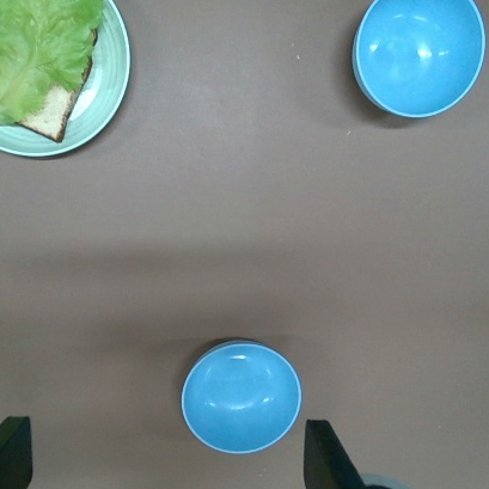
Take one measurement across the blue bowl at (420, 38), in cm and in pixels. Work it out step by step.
Actual size ≈ 13.2 cm
Opposite edges: (363, 18), (477, 75)
Size in pixels = √((477 − 363)² + (75 − 18)²) = 127 px
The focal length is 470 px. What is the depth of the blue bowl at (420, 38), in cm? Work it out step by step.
Distance = focal length × actual size ÷ size in pixels = 470 × 13.2 ÷ 127 = 48.9 cm
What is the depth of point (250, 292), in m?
0.55
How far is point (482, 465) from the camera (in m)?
0.61
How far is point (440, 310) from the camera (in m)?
0.57
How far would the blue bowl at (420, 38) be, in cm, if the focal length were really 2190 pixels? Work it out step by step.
Distance = focal length × actual size ÷ size in pixels = 2190 × 13.2 ÷ 127 = 227.6 cm
